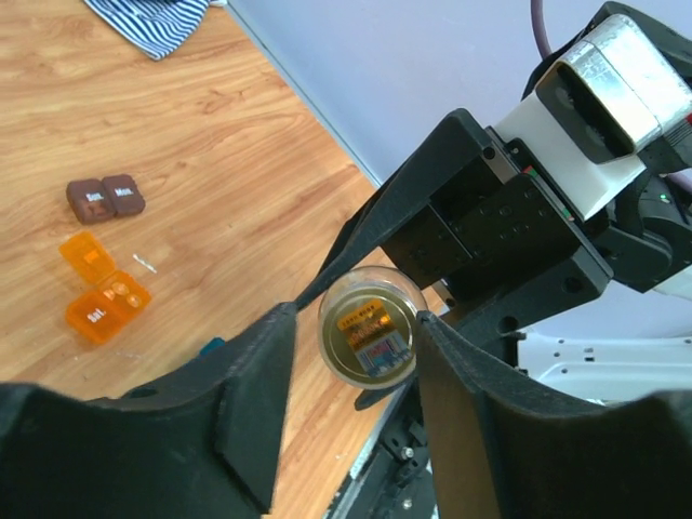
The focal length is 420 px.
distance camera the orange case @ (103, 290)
Measured from the camera, the orange case @ (103, 290) is 0.349 m away.
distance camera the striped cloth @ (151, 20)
Measured from the camera, the striped cloth @ (151, 20) is 0.530 m away.
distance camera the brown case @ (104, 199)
Measured from the camera, the brown case @ (104, 199) is 0.383 m away.
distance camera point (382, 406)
Measured from the camera, point (382, 406) is 0.502 m away.
